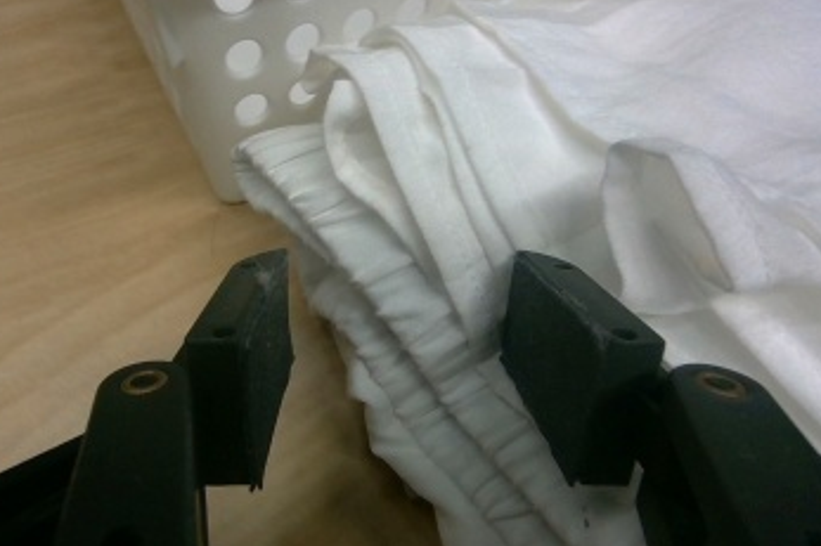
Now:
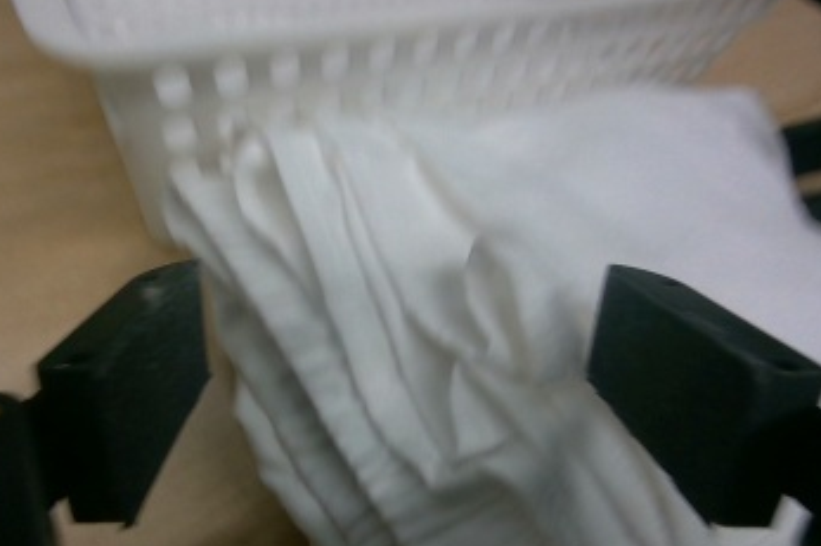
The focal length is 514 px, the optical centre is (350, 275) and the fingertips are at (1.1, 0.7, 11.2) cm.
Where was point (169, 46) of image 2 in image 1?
out of view
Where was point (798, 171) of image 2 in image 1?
out of view
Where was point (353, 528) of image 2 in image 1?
[480, 492]
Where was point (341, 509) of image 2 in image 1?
[468, 477]
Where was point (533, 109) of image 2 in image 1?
out of view
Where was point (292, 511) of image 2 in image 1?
[412, 482]
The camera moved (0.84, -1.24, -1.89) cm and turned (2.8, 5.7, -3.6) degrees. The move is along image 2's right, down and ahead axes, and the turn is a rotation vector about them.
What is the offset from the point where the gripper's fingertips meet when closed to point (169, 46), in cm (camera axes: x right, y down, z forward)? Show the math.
Same point in image 1: out of view, so can't triangulate
Estimated depth ≈ 11.8 cm
Right of the camera = (x - centre x) × depth / focal length = (169 - 350) × 11.8 / 514 = -4.2 cm
Down from the camera = (y - centre y) × depth / focal length = (46 - 275) × 11.8 / 514 = -5.3 cm
From the fingertips = (right, down, depth) - fingertips = (-4.2, -5.3, 11.8) - (1.1, 0.7, 11.2) = (-5.3, -6.0, 0.6) cm
If I closed now, would that point be between the fingertips? no
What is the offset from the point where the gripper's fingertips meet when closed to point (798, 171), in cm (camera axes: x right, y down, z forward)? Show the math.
Same point in image 1: out of view, so can't triangulate
Estimated depth ≈ 21.7 cm
Right of the camera ≈ 19.2 cm
Down from the camera ≈ -4.5 cm
From the fingertips = (right, down, depth) - fingertips = (19.2, -4.5, 21.7) - (1.1, 0.7, 11.2) = (18.1, -5.2, 10.5) cm
If I closed now, would that point be between the fingertips? no
